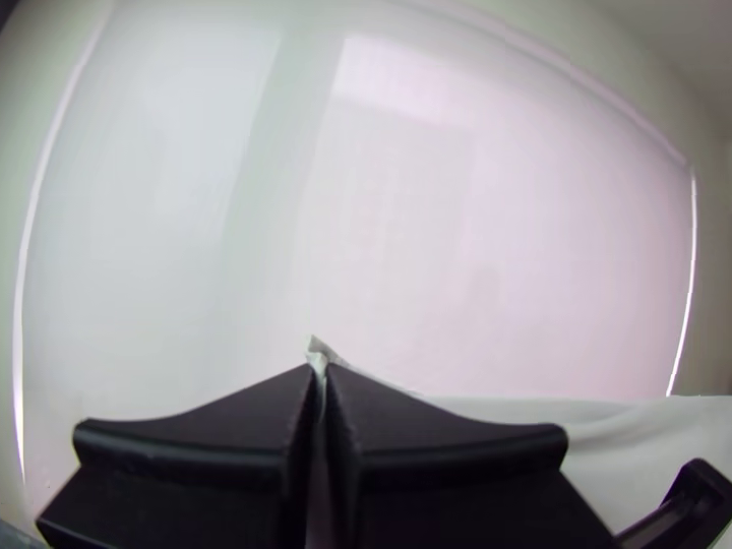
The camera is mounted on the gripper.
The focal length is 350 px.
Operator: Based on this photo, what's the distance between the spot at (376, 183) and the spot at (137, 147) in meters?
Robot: 0.414
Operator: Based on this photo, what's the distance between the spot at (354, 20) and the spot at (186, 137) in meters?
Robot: 0.376
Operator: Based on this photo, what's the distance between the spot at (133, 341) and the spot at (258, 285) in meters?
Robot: 0.245
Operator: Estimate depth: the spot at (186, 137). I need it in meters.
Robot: 0.494
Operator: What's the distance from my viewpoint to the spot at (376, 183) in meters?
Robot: 0.550
